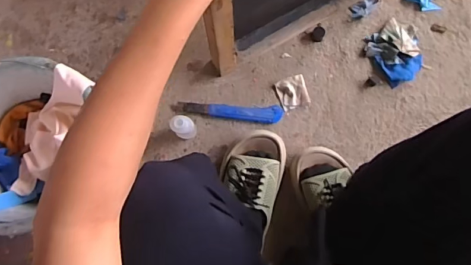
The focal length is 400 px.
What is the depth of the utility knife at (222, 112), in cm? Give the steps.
Edges: (174, 111), (284, 114)
Real span across the view: about 20.3 cm
Span in the image = sqrt((284 - 174)^2 + (114 - 111)^2) = 110 px
Depth = focal length * real span / span in the image = 400 * 20.3 / 110 = 73.8 cm
